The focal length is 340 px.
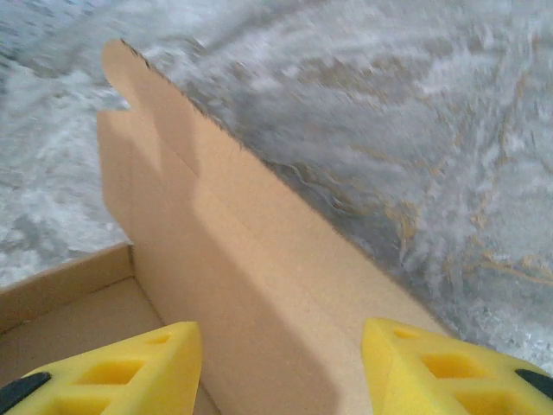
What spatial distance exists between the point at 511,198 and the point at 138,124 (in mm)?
269

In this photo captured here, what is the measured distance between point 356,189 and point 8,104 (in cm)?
69.2

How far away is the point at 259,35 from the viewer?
0.362 metres

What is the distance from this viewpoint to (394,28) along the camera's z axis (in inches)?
11.43

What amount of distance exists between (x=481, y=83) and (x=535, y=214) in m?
0.104

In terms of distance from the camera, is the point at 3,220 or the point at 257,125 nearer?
the point at 257,125

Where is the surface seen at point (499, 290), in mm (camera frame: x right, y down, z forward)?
(149, 56, 224)

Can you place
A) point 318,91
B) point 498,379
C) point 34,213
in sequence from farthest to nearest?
point 34,213, point 318,91, point 498,379

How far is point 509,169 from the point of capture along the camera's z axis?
233mm

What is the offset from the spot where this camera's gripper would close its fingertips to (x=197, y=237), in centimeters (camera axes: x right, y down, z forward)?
(-5.7, -1.5, 14.2)

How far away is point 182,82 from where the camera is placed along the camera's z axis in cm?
40.8

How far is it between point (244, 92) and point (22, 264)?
439 mm

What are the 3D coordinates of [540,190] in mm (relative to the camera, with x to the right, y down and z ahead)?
(175, -11, 222)

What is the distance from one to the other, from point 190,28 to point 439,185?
1.150ft

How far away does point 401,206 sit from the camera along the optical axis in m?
0.263

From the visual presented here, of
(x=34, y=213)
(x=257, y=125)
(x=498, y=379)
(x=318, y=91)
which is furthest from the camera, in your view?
(x=34, y=213)

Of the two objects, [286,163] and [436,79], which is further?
[286,163]

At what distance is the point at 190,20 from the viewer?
42.0cm

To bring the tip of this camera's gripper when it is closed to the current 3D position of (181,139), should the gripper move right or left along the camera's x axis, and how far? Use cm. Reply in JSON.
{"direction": "left", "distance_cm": 6.0}

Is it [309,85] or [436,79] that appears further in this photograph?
[309,85]

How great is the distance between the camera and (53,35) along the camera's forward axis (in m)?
0.592

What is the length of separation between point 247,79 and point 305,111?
85 millimetres

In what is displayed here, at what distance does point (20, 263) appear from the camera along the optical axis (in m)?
0.515

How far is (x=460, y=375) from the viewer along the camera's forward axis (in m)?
0.071

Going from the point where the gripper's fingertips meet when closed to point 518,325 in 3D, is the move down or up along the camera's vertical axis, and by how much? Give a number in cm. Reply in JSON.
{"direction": "down", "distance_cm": 4.1}

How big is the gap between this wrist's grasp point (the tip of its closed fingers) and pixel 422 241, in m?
0.192

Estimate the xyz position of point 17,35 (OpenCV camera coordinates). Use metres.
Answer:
(-0.492, -0.327, 0.634)
